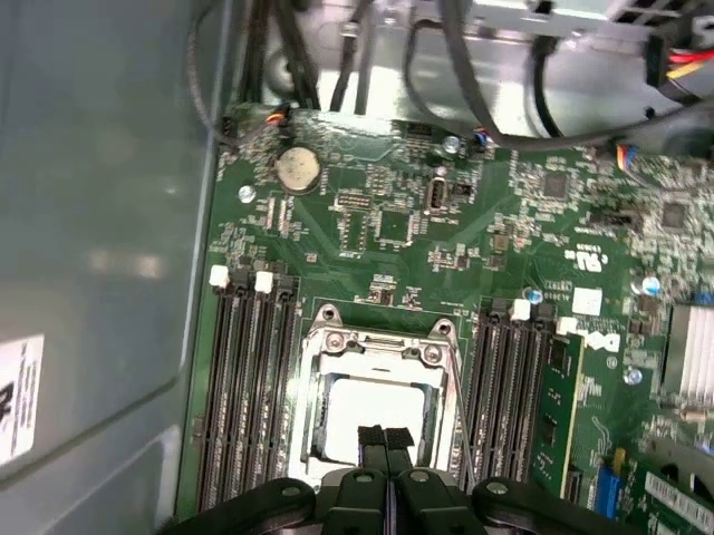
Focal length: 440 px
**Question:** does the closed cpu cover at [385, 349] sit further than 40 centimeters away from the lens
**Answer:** no

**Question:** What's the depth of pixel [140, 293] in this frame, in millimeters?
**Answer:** approximately 161 millimeters

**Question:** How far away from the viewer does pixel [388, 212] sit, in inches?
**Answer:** approximately 8.3 inches

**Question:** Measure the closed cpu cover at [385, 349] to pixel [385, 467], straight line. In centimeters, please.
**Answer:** approximately 8.4 centimeters

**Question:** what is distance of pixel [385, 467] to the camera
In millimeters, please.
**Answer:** approximately 125 millimeters

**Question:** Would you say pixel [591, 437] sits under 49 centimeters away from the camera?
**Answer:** yes

